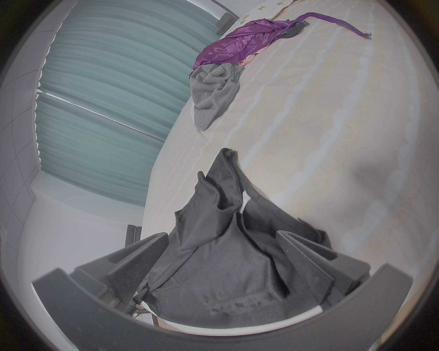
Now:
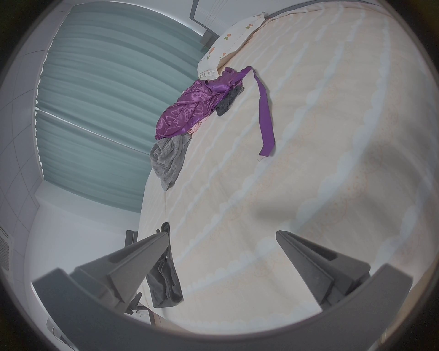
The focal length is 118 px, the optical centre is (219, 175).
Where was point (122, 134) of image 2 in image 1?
[129, 114]
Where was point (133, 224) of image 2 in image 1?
[135, 217]
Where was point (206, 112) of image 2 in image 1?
[263, 43]
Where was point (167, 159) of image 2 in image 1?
[219, 78]
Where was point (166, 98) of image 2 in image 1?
[180, 77]
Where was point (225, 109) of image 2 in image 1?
[297, 32]
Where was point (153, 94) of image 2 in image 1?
[166, 72]
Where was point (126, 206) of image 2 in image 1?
[129, 199]
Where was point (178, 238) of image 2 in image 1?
[278, 145]
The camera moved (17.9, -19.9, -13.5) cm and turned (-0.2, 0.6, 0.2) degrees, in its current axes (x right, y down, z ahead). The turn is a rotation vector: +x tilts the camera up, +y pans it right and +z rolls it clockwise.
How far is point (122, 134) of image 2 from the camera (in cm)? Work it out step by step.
Same point in image 1: (129, 114)
Lens distortion: too large to triangulate
Depth by eye: about 129.1 cm
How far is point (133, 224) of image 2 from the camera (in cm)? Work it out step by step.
Same point in image 1: (135, 217)
Lens distortion: too large to triangulate
Depth by eye: about 213.8 cm
